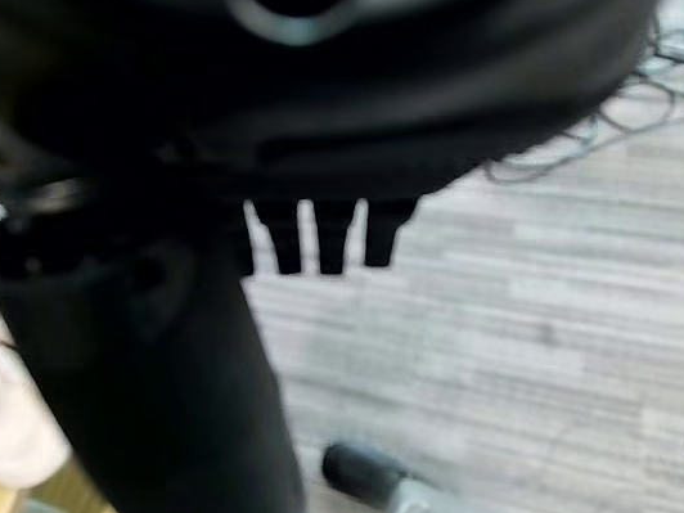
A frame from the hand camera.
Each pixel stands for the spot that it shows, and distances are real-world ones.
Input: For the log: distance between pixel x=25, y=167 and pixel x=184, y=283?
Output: 3.1 cm
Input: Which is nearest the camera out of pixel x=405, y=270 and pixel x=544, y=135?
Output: pixel x=544, y=135
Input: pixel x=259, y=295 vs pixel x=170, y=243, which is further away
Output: pixel x=259, y=295
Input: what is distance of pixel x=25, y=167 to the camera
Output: 6.1 cm
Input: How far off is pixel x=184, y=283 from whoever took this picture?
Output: 6.2 cm
